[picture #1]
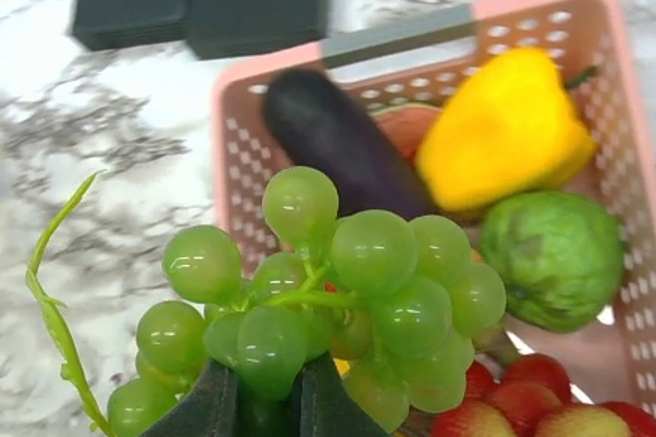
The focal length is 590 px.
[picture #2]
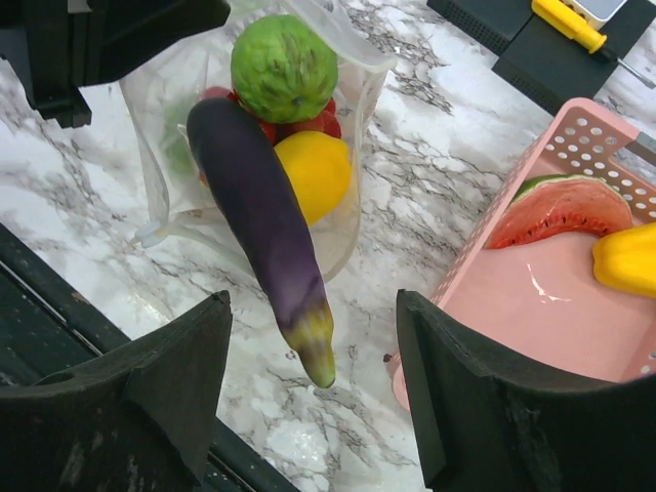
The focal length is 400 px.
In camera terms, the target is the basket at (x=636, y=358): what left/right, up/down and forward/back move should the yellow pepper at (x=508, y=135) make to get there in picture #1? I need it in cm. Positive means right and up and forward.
(6.9, -11.3, 0.7)
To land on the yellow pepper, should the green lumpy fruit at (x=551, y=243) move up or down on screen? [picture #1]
up
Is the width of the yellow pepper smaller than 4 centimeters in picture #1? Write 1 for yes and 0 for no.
0
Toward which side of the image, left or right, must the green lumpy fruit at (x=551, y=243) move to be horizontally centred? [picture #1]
left
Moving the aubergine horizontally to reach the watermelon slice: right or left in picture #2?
right
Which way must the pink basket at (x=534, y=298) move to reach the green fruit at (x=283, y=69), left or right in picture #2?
left
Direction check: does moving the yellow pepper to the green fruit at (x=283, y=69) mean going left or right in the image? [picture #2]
left
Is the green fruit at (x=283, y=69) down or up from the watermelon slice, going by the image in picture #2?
up
